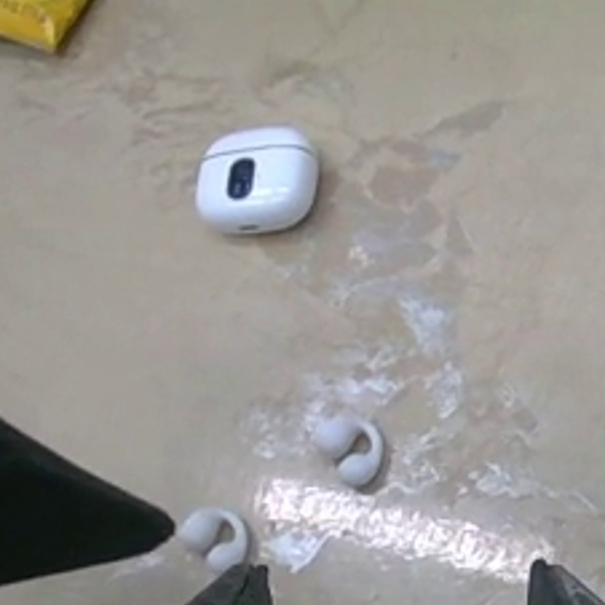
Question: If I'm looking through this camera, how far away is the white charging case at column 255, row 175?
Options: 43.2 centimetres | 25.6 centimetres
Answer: 43.2 centimetres

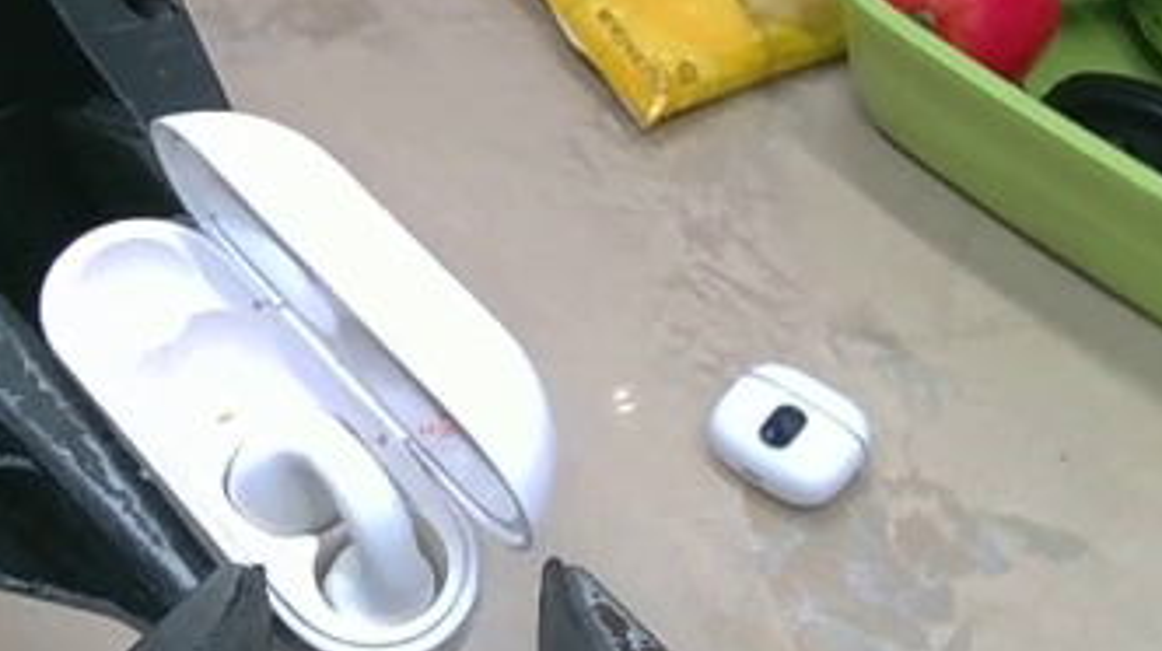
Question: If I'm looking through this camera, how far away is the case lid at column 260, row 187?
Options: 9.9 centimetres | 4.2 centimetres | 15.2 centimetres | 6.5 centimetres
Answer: 15.2 centimetres

